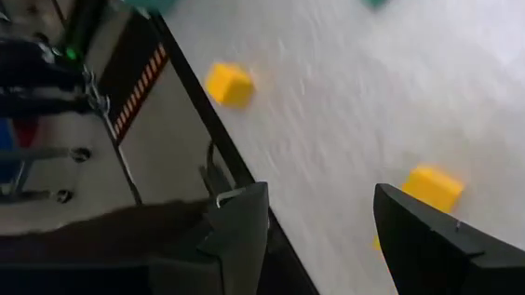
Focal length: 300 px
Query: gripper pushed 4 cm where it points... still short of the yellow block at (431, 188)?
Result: yep
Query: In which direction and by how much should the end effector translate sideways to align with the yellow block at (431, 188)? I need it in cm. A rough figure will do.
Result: 7 right
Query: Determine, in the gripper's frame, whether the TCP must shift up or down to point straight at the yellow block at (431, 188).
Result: down
